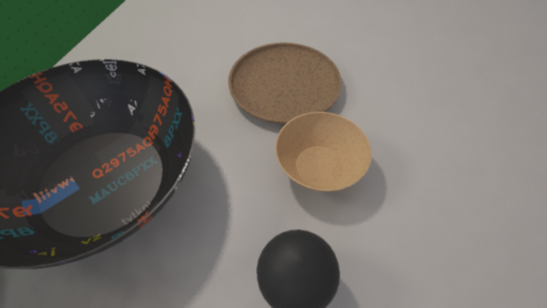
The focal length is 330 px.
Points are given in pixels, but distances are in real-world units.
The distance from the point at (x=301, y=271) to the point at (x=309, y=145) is 16.7 cm.
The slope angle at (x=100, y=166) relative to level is 0 degrees.
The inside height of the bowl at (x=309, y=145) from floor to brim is 3.3 cm.
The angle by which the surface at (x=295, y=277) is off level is 23 degrees.
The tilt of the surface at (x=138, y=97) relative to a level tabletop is 54 degrees.
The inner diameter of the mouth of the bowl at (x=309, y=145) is 9.3 cm.
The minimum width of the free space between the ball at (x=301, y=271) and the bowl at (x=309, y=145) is 4.3 cm.
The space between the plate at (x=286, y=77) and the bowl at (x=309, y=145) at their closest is 1.5 cm.
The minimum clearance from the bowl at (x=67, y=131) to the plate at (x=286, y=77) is 7.7 cm.
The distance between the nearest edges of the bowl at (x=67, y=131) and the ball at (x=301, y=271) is 8.6 cm.
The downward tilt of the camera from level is 56 degrees.
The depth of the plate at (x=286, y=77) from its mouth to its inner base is 1.4 cm.
